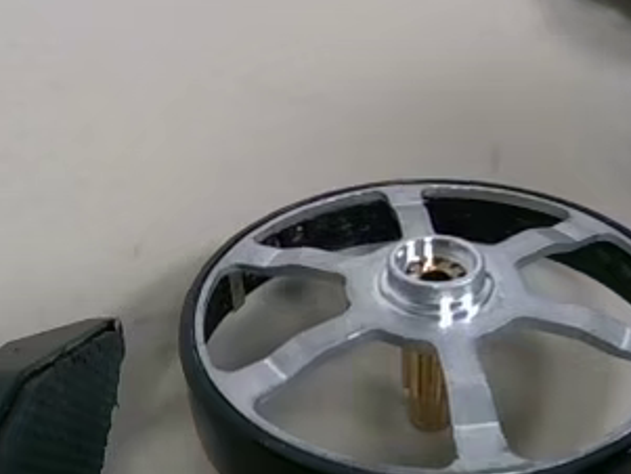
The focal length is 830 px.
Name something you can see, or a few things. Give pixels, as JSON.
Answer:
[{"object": "spoked rotor", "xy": [437, 368]}]

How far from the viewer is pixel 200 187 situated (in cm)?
17.8

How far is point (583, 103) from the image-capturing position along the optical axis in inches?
8.08

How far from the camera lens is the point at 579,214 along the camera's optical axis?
146mm

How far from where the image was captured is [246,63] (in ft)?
0.679

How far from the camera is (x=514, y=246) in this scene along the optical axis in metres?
0.137

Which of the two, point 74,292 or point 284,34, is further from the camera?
point 284,34

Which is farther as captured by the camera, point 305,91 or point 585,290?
point 305,91

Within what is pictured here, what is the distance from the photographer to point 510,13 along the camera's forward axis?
0.749 feet

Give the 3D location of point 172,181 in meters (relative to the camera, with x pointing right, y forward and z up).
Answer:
(-0.031, 0.179, 0.012)

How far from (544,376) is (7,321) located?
3.89 inches

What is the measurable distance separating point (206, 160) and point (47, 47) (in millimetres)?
57

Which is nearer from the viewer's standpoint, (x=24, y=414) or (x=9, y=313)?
(x=24, y=414)

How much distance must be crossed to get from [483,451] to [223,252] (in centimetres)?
6.0

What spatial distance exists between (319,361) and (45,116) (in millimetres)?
105

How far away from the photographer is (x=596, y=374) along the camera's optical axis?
147mm

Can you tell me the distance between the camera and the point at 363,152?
0.187 m

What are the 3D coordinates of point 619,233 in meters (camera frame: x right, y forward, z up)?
(0.052, 0.141, 0.000)
